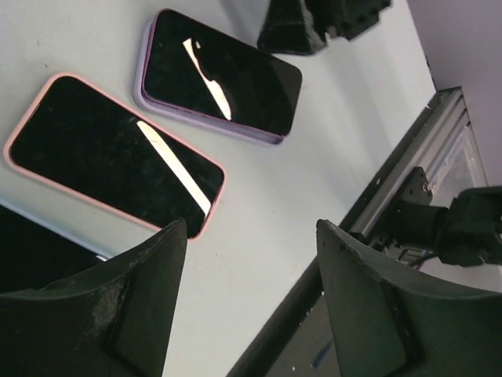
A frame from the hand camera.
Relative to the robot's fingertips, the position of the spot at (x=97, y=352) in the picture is lower.
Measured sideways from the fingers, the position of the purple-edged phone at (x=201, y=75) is 0.042 m to the left.
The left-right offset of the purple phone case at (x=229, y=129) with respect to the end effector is 0.021 m to the left.
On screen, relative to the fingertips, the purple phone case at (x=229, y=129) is higher.
